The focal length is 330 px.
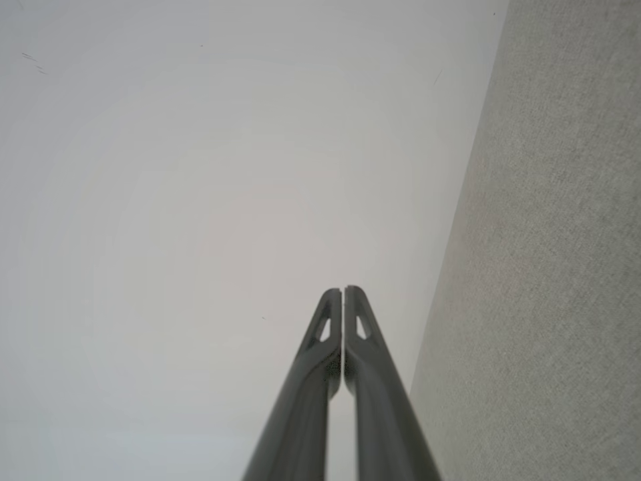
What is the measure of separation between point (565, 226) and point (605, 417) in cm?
10.7

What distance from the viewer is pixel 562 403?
19.2cm

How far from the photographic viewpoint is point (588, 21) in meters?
0.18

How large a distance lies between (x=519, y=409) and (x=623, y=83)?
0.733ft

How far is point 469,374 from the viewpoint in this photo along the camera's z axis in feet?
1.09

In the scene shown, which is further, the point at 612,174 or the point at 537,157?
the point at 537,157

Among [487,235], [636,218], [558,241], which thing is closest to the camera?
[636,218]

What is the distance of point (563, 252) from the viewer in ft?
0.64

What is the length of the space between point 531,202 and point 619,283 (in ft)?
0.30

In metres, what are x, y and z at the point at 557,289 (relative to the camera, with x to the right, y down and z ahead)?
(0.151, 0.031, 0.200)

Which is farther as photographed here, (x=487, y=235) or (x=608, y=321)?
(x=487, y=235)

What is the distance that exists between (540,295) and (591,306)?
0.05m

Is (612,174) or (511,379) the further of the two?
(511,379)

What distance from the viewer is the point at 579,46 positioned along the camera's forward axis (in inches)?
7.35

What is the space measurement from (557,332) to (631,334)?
53 millimetres

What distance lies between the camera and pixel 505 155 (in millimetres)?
278

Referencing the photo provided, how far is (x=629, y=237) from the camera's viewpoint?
14.9 centimetres

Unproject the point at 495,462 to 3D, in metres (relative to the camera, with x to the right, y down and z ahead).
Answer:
(0.151, 0.192, 0.271)

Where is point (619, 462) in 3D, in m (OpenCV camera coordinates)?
(0.150, 0.112, 0.150)

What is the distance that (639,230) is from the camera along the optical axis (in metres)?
0.14

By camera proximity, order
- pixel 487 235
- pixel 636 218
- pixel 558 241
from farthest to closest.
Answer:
pixel 487 235 > pixel 558 241 > pixel 636 218

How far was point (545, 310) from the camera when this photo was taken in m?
0.21

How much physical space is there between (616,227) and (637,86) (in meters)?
0.07
